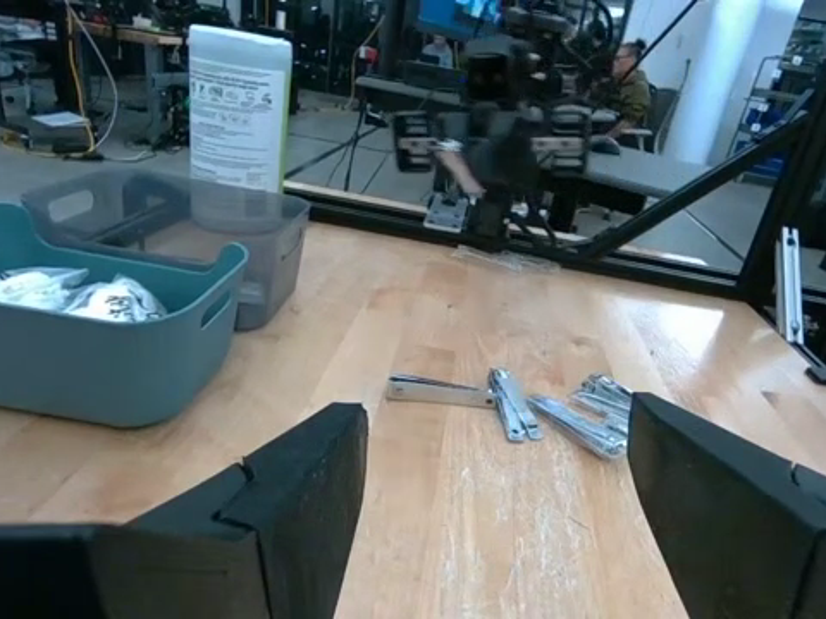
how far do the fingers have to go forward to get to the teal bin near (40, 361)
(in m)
About 0.171 metres along the axis.

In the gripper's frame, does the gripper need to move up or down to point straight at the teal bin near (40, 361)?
Move the gripper down.

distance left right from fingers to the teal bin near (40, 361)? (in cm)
22.7 centimetres to the left, approximately.

